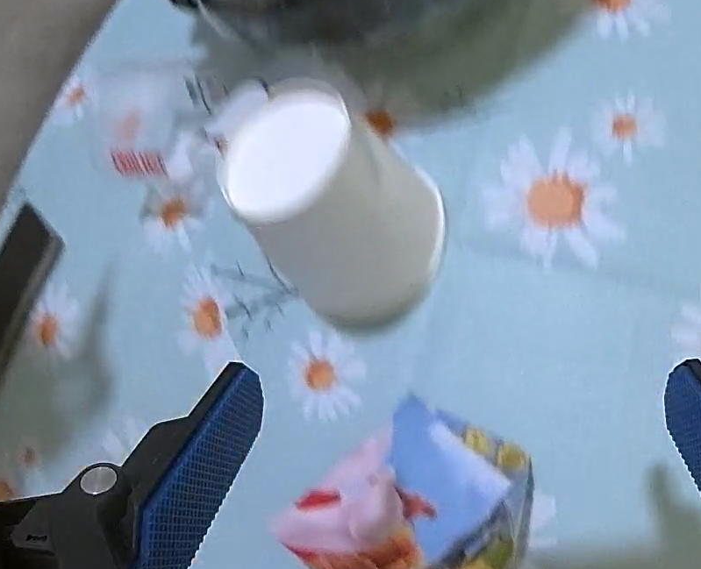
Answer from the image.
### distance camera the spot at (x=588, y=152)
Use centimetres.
22.9 centimetres

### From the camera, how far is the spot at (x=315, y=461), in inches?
9.4 inches

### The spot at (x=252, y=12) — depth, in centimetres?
24.0 centimetres

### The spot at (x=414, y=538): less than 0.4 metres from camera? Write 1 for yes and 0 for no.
1

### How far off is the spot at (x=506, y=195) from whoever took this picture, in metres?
0.239 metres

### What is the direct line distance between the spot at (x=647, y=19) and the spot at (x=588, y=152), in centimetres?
9.6 centimetres

